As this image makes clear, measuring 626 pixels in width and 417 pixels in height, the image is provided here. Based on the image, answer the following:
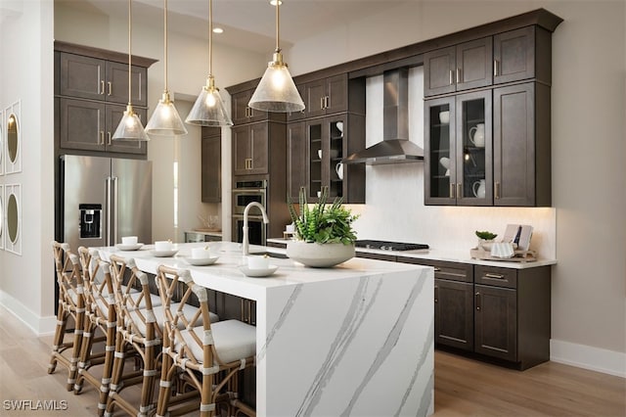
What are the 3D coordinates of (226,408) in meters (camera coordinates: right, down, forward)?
(-0.52, 1.19, 3.23)

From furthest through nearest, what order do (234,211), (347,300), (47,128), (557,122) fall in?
(234,211) → (47,128) → (557,122) → (347,300)

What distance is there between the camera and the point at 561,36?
4355 millimetres

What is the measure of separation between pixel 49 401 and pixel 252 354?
66.4 inches

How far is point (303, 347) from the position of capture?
2570 millimetres

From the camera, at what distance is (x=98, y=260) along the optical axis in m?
3.36

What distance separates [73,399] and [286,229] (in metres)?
3.56

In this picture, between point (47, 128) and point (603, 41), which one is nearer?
point (603, 41)

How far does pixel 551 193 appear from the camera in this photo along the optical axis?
14.5 feet

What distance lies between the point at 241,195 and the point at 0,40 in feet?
11.6

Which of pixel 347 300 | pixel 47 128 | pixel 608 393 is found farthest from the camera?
pixel 47 128

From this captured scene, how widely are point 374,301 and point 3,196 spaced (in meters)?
5.58

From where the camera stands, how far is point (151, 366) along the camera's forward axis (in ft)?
9.75

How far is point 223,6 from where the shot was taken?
228 inches

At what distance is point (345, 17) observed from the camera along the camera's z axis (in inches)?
242

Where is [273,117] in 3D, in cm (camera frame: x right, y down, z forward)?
(-48, -109, 653)

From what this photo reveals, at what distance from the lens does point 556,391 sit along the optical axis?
3682mm

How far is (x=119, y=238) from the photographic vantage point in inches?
224

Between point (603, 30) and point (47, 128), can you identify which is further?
point (47, 128)

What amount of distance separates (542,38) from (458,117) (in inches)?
34.9

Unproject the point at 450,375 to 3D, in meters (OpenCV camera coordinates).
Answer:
(1.02, 1.24, 4.02)

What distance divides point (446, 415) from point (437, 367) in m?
1.00

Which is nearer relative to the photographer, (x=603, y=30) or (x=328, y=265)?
(x=328, y=265)
